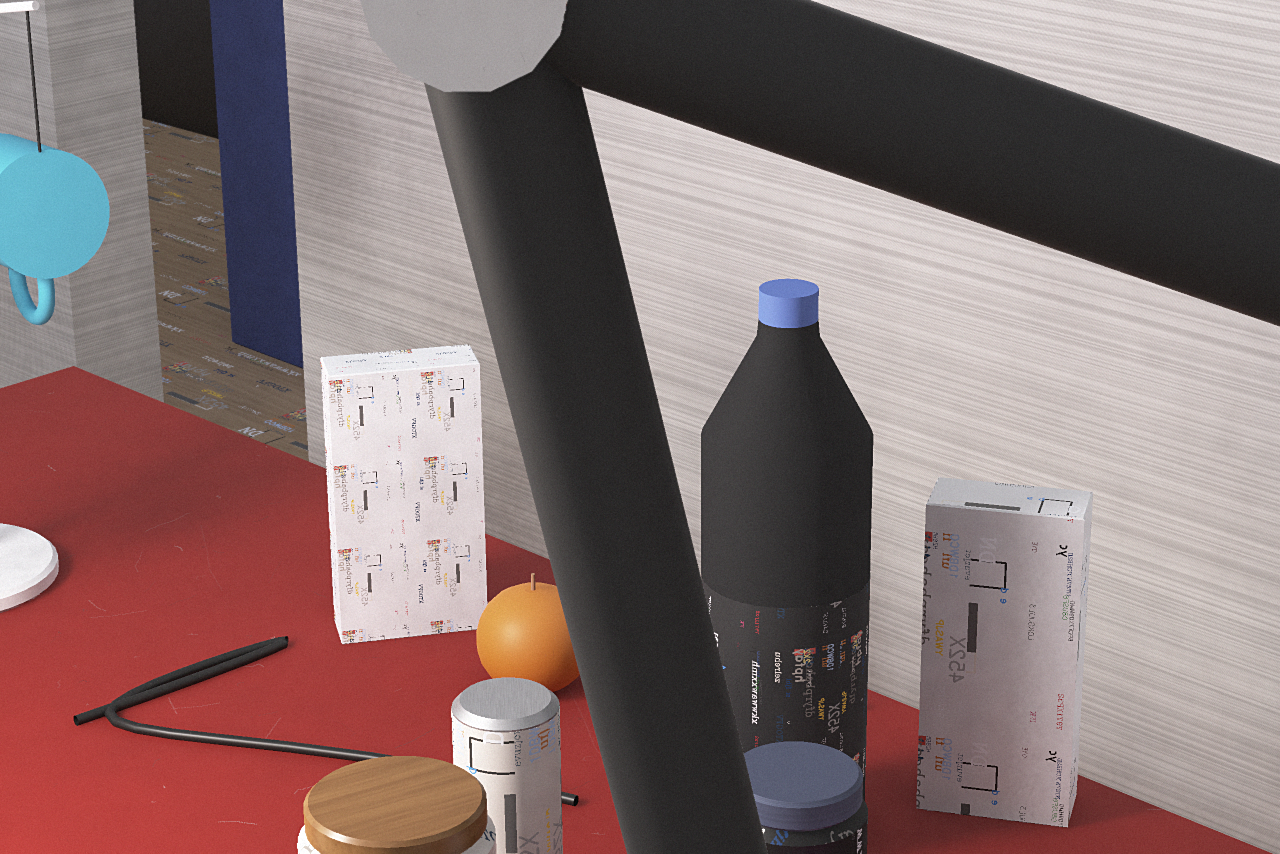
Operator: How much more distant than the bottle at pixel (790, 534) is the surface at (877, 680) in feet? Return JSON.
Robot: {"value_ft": 2}
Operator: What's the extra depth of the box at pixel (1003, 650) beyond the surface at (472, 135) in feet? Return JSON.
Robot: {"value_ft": 2}
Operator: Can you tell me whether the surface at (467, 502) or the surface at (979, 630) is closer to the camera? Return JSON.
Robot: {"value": "surface at (979, 630)"}
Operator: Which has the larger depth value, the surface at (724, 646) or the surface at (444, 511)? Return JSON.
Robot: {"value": "surface at (444, 511)"}
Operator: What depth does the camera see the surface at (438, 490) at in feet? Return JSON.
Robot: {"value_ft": 6}
